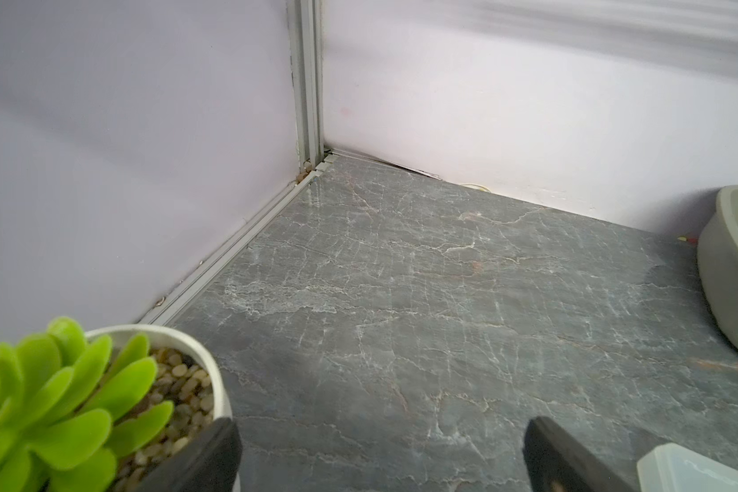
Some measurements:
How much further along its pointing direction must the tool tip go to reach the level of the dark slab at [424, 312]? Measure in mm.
Around 150 millimeters

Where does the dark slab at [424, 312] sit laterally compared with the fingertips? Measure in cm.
Right: 4.2 centimeters

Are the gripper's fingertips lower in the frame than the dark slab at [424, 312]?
Yes

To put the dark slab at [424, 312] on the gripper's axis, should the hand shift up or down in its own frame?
Down

